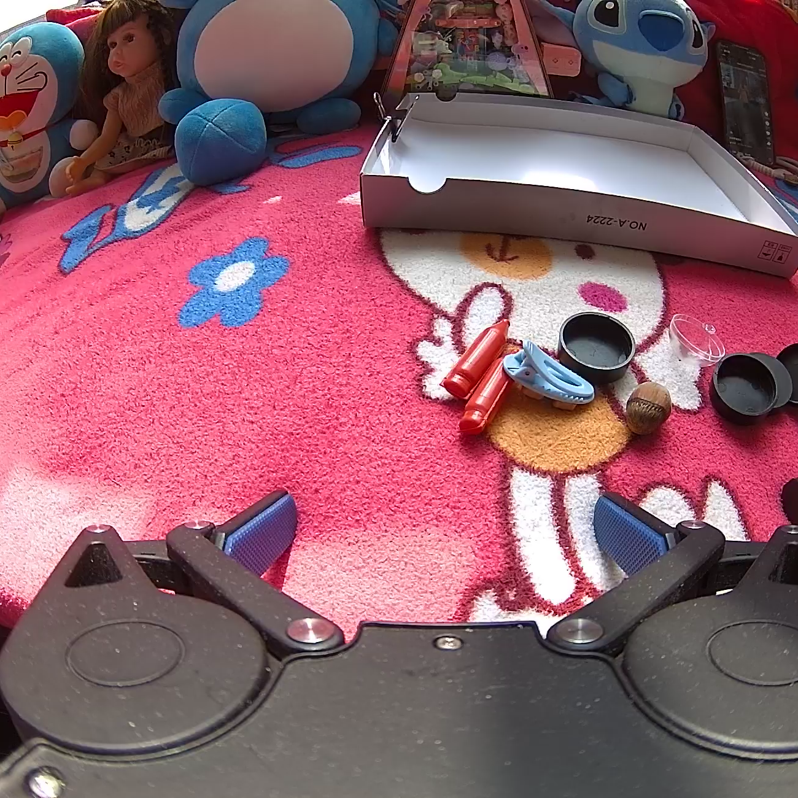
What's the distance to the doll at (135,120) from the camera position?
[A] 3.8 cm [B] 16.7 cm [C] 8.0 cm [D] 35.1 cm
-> [D]
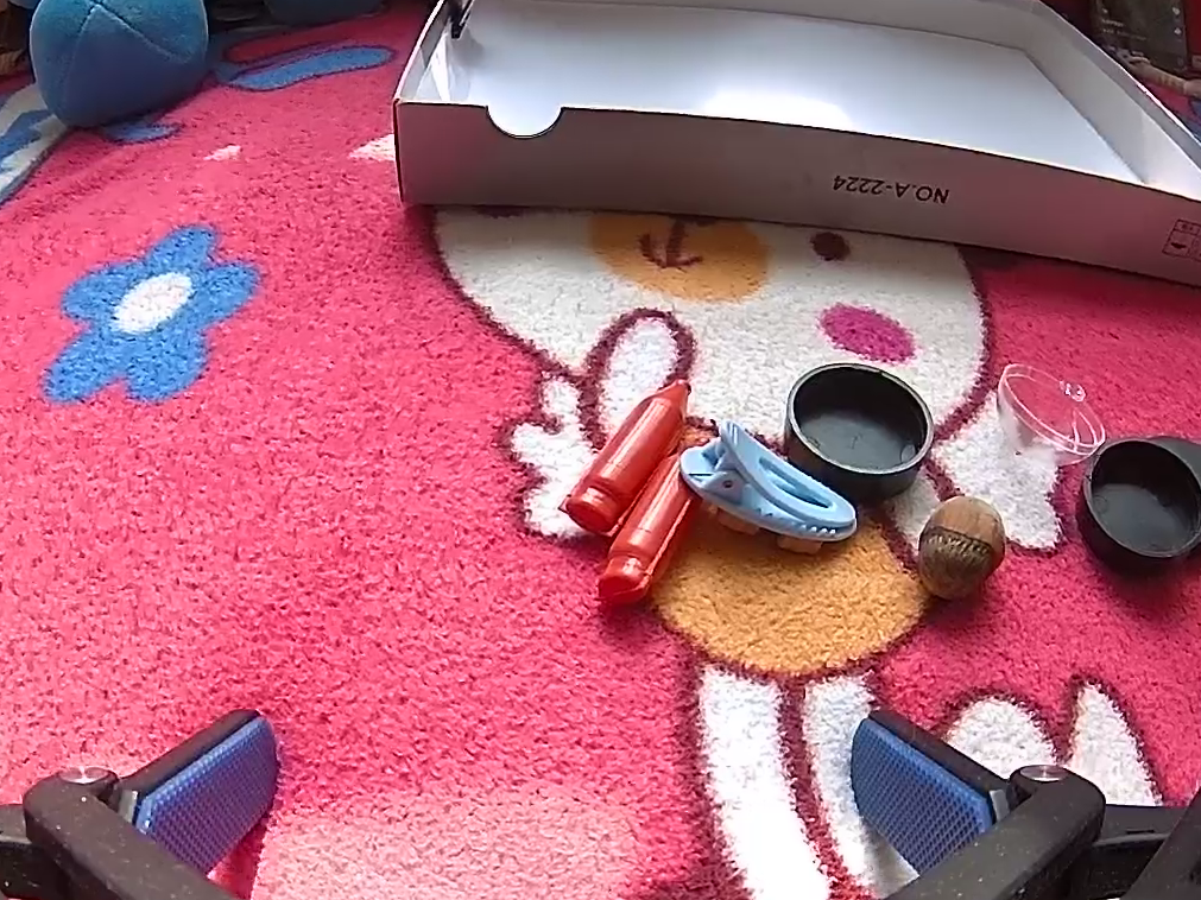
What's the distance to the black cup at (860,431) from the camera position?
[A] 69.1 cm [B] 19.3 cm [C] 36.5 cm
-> [B]
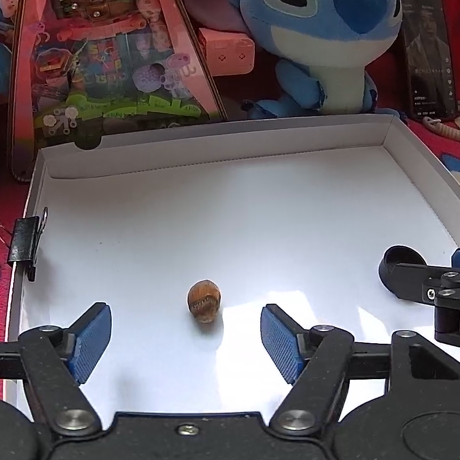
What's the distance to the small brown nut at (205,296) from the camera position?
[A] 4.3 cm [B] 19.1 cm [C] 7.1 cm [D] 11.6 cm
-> [B]
